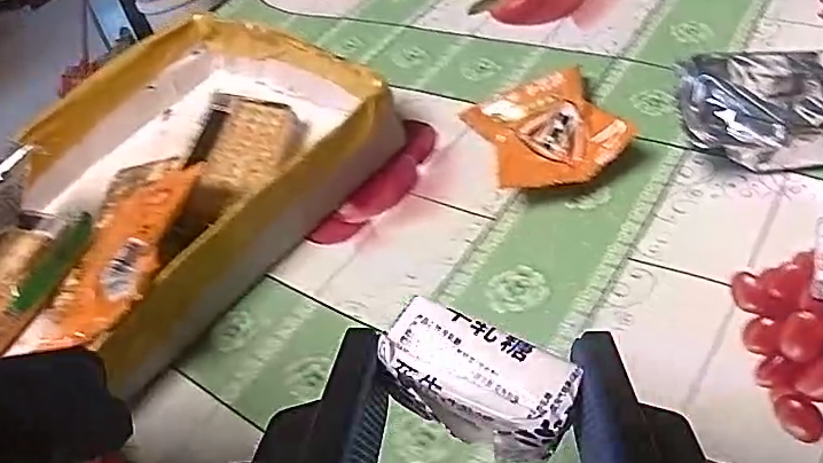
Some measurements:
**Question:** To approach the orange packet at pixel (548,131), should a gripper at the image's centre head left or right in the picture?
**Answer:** right

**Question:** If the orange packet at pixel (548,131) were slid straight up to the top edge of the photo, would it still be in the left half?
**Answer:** no

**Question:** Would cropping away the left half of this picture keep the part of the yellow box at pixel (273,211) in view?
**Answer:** no

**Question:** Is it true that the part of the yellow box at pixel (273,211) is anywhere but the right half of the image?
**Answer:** yes

